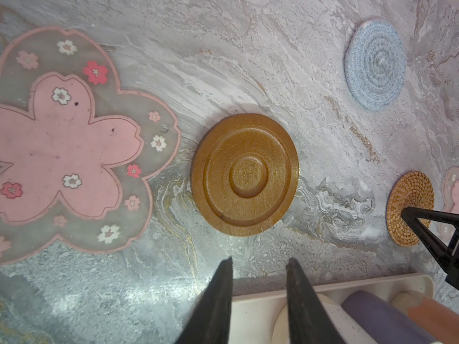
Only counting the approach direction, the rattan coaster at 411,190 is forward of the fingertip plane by 19.8 cm.
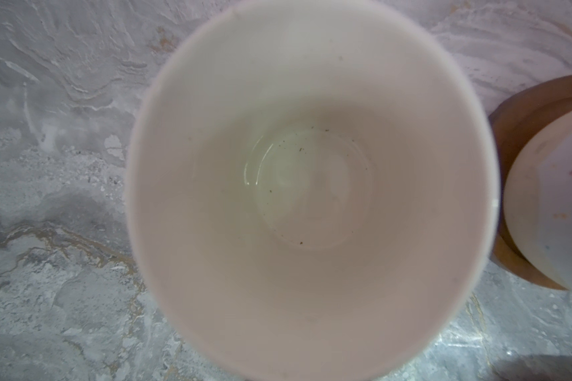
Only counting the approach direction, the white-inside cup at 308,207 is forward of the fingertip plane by 5.7 cm.
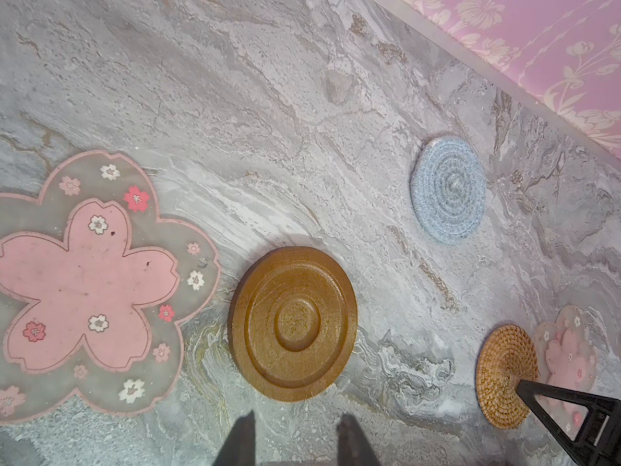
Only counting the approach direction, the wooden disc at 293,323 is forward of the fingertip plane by 15.4 cm.
